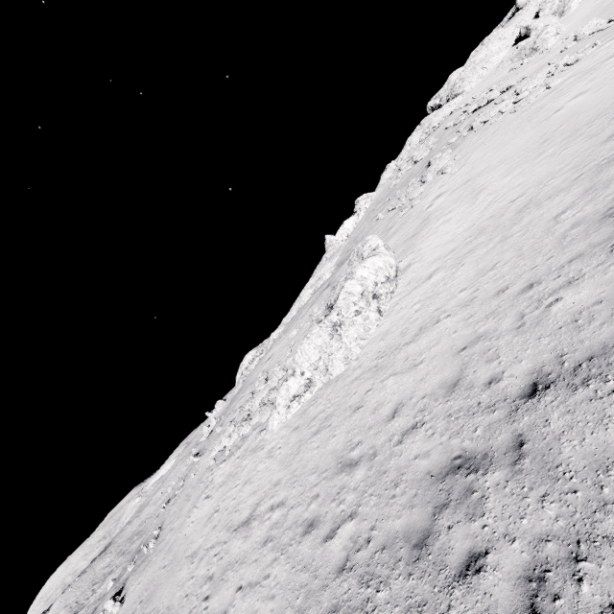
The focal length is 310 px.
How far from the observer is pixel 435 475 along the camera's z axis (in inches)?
275

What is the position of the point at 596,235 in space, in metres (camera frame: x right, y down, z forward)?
(8.49, -2.10, 9.02)

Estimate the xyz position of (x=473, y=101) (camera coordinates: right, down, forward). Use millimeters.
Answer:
(23399, -28928, 43156)

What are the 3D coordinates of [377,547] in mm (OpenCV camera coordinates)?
(1541, 5250, 6707)

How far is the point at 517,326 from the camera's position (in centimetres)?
856

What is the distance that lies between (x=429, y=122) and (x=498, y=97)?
35.7 metres

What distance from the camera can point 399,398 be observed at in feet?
33.7

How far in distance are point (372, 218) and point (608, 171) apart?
23.0 metres

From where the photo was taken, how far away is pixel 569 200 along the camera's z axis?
1159 cm

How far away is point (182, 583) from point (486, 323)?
1524cm

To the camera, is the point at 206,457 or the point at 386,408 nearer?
the point at 386,408

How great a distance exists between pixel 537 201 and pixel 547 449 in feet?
39.7

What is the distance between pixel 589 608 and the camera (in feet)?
12.0

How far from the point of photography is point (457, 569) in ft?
16.8

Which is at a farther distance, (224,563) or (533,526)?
(224,563)

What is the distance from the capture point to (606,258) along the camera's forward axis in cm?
799

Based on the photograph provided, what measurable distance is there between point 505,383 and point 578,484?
2937 millimetres

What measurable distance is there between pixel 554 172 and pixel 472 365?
459 inches

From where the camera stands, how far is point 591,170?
39.5ft

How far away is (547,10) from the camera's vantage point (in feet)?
191

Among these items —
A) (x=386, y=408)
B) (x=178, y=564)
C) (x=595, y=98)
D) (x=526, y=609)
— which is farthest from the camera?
(x=595, y=98)

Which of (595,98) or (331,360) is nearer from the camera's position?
(331,360)

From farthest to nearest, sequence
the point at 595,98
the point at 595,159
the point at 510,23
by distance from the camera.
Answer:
the point at 510,23 > the point at 595,98 > the point at 595,159
